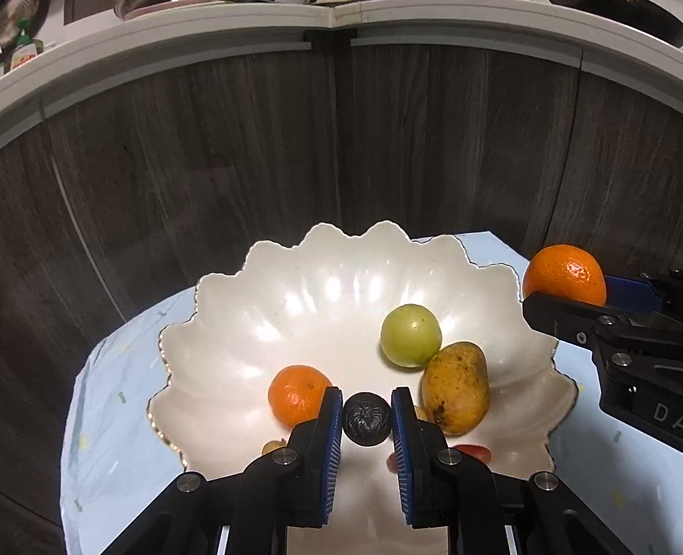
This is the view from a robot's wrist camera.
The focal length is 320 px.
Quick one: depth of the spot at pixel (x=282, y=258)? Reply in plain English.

The spot at pixel (x=282, y=258) has a depth from the camera of 29.1 cm.

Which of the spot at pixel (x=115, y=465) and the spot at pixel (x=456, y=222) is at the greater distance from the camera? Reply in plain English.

When the spot at pixel (x=115, y=465) and the spot at pixel (x=456, y=222) are compared by camera distance, the farther is the spot at pixel (x=456, y=222).

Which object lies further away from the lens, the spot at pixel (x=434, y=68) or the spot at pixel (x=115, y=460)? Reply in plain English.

Of the spot at pixel (x=434, y=68) and the spot at pixel (x=115, y=460), the camera is farther from the spot at pixel (x=434, y=68).

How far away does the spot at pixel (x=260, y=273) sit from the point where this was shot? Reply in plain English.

The camera sees the spot at pixel (x=260, y=273) at a depth of 28.0 cm.

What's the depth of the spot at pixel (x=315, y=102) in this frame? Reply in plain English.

In this image, the depth of the spot at pixel (x=315, y=102) is roughly 47.6 cm.

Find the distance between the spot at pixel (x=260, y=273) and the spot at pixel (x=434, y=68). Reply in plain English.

The estimated distance from the spot at pixel (x=434, y=68) to the spot at pixel (x=260, y=273) is 35.9 cm.

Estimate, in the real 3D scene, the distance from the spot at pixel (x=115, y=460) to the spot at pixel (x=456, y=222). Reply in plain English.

From the spot at pixel (x=115, y=460) to the spot at pixel (x=456, y=222) it is 52.3 cm.

